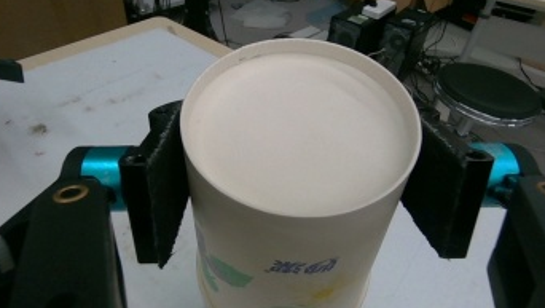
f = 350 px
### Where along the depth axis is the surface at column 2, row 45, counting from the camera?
164.9 cm

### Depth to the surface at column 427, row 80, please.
196.1 cm

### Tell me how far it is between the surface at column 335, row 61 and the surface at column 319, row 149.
3.2 cm

